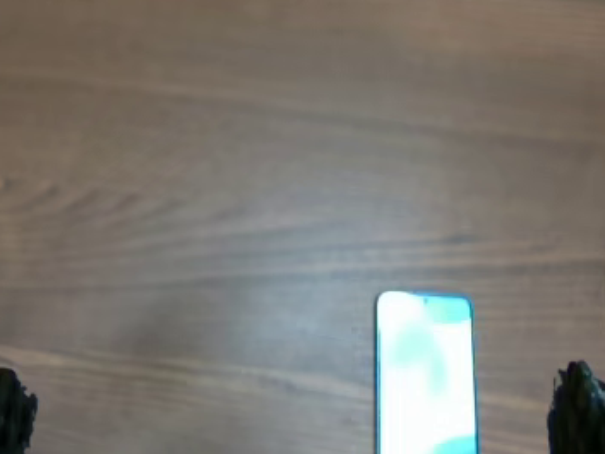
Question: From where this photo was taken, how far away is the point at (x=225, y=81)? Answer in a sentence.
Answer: The point at (x=225, y=81) has a depth from the camera of 466 mm.

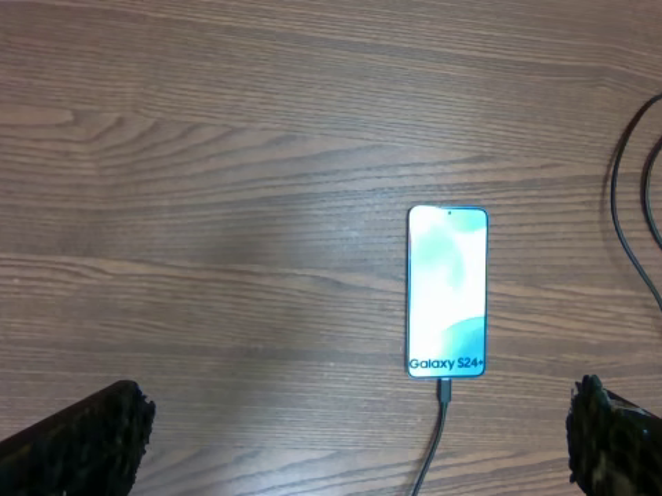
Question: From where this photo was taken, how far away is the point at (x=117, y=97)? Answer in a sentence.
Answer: The point at (x=117, y=97) has a depth from the camera of 397 mm.

